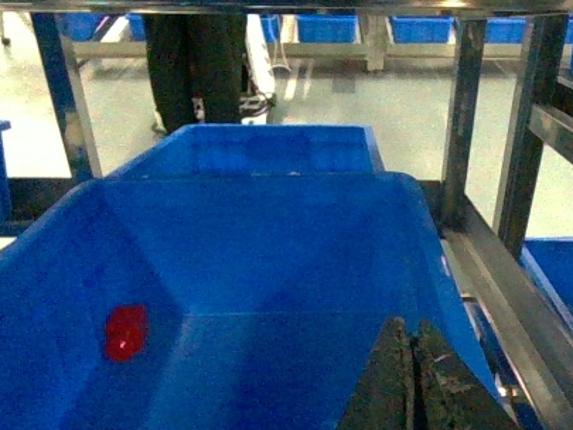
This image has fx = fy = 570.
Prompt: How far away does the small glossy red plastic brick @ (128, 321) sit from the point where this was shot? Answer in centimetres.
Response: 56.1

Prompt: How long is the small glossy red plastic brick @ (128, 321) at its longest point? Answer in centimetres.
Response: 5.4

